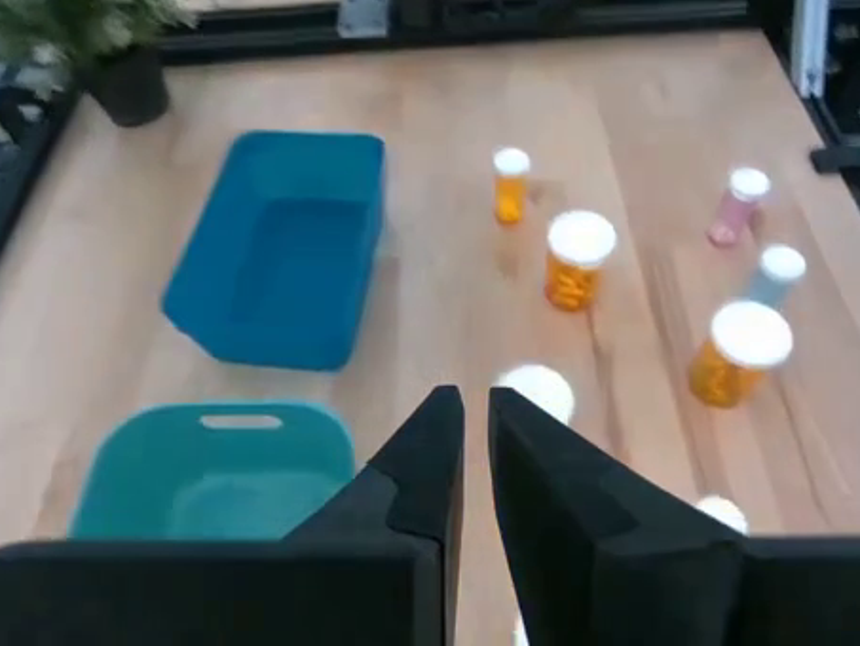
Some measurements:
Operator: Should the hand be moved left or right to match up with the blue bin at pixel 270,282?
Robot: left
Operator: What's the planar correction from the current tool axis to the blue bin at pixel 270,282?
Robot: 5.2 inches to the left and 3.6 inches down
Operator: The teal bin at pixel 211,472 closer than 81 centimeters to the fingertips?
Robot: yes
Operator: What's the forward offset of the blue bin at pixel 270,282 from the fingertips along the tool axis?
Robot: 14.7 inches
